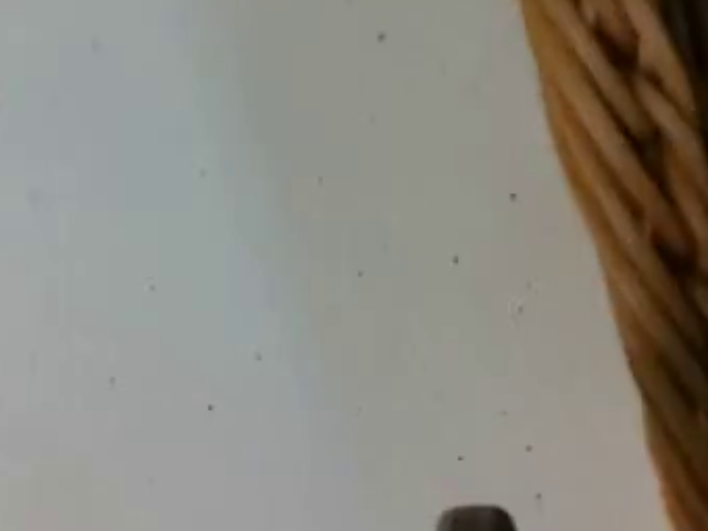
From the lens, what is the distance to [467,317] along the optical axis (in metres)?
0.204

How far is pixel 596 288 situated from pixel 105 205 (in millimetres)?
79

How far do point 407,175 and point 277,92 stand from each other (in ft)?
0.080

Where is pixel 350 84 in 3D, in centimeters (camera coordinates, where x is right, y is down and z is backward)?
(-0.1, -2.9, -20.2)

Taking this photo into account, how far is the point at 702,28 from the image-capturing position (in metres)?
0.203

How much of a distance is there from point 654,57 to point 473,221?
0.153ft

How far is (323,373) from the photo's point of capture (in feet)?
0.657

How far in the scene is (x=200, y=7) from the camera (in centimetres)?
19.9

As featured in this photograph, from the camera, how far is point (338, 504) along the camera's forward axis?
200 millimetres

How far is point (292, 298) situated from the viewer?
20.0 cm

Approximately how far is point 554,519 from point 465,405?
0.078ft

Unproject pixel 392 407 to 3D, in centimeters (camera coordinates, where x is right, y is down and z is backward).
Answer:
(0.6, 2.2, -20.2)

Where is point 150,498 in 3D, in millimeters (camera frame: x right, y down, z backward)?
(-31, 35, -195)

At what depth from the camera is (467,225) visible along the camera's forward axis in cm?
20.5

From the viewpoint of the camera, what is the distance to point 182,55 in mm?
199

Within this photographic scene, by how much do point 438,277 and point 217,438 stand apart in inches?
1.68

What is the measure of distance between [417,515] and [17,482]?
0.200 ft

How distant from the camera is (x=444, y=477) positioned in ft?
0.666
